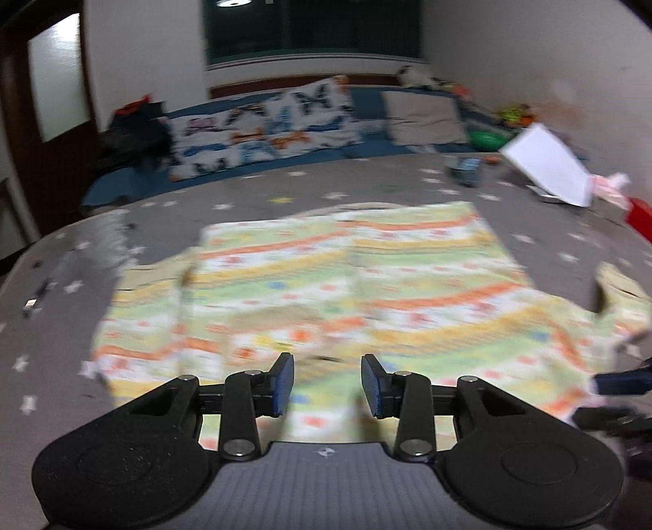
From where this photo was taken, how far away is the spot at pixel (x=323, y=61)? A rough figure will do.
2016 mm
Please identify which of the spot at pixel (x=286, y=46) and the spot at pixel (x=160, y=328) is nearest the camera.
The spot at pixel (x=160, y=328)
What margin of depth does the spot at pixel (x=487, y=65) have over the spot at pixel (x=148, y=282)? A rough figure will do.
1418 mm
